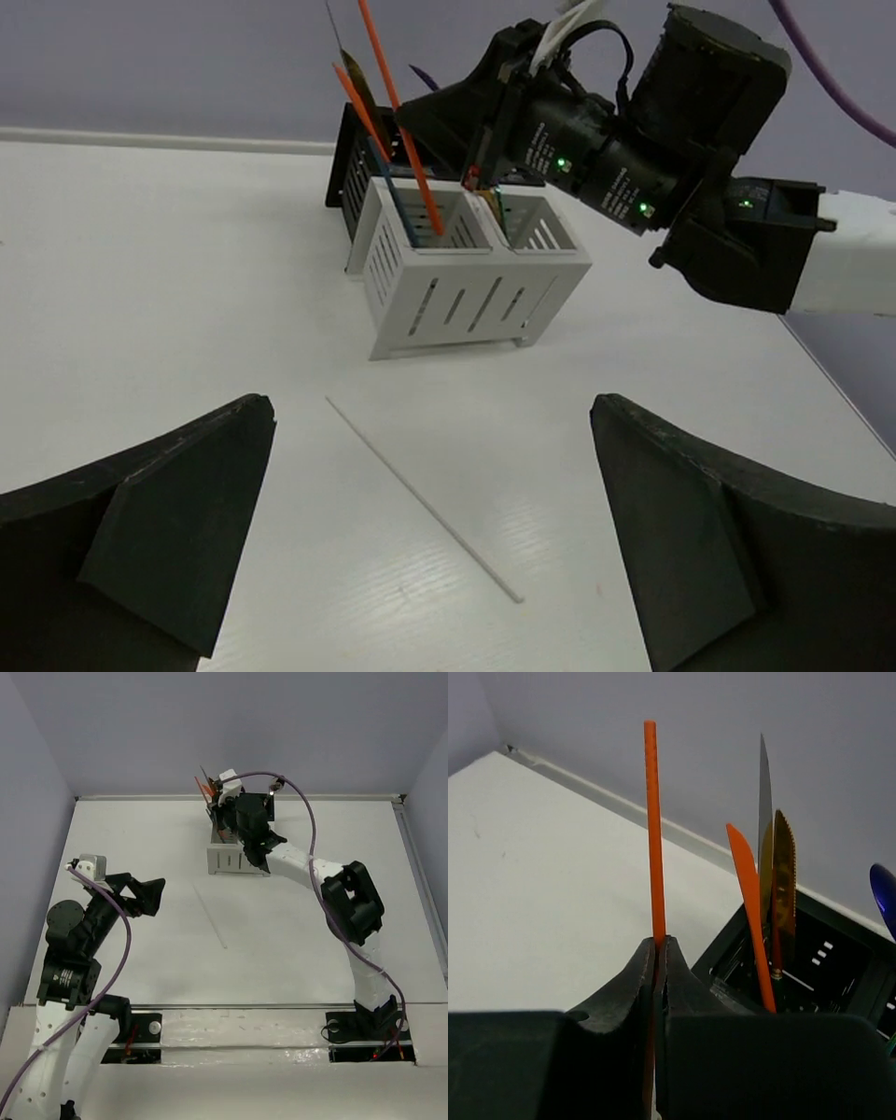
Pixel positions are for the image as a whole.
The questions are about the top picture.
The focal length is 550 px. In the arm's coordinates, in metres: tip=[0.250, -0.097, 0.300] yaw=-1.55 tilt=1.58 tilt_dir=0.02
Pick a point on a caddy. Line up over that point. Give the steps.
Caddy: at (471, 302)
Going straight down, the gripper lands at: (304, 633)
Offset right in the image ≈ 0.097 m
Offset up in the image ≈ 0.259 m
Image right, in the arm's axes = (cos(yaw), sin(yaw)) = (cos(-1.55), sin(-1.55)) = (0.021, -1.000)
Image up, in the arm's axes = (-sin(yaw), cos(yaw)) = (1.000, 0.021)
Move = offset right * image right + offset up * image up = 0.097 * (0.021, -1.000) + 0.259 * (1.000, 0.021) = (0.261, -0.092) m
Target = tip + move = (0.250, -0.097) + (0.261, -0.092) = (0.511, -0.189) m
Length of the move = sqrt(0.261^2 + (-0.092)^2) = 0.277 m
Lined up before moving (within 0.02 m)? 0.277 >= 0.02, so no
